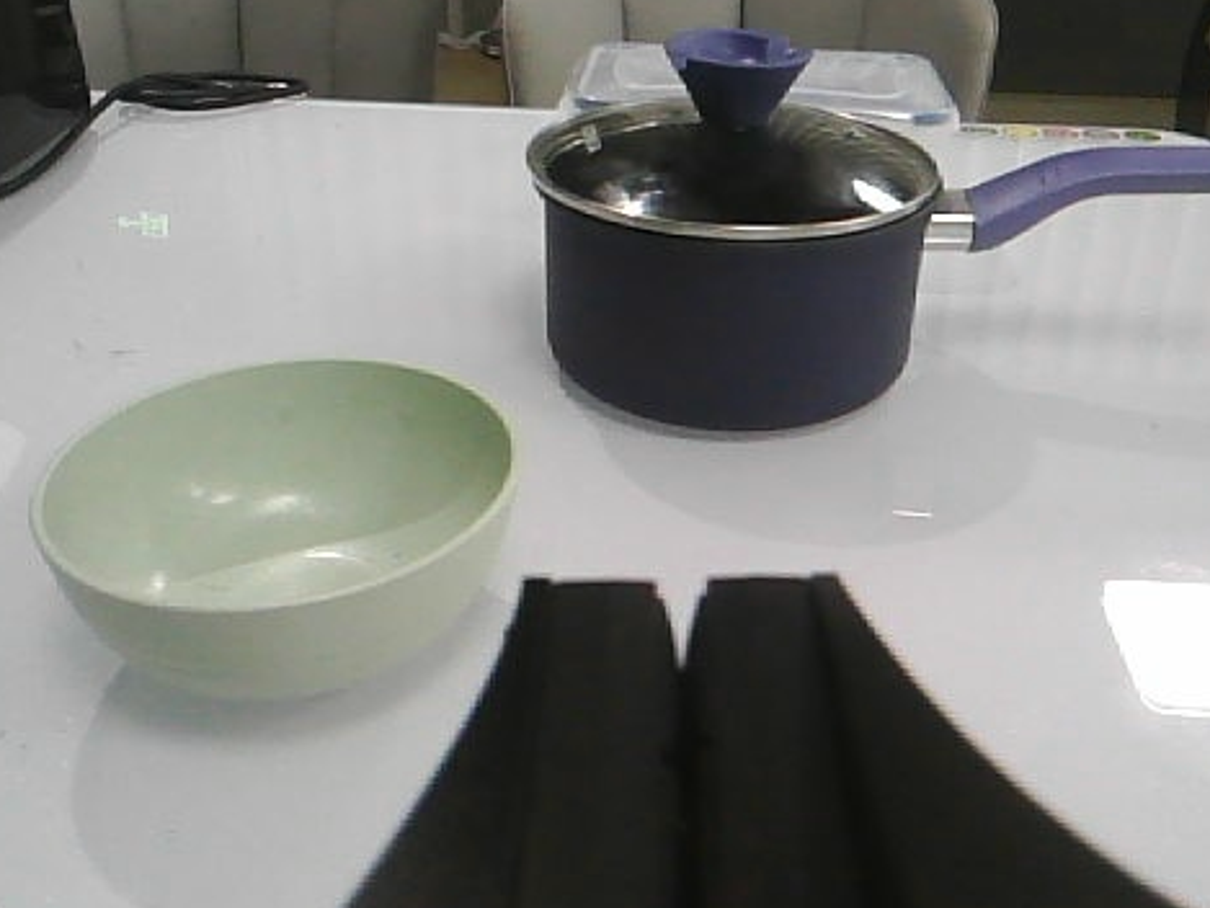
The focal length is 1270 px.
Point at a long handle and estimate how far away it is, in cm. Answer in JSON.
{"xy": [1012, 202], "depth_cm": 52.7}
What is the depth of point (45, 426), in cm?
49.8
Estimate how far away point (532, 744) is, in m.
0.09
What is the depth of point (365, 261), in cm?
65.3
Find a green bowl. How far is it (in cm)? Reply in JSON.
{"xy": [267, 532], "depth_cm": 43.7}
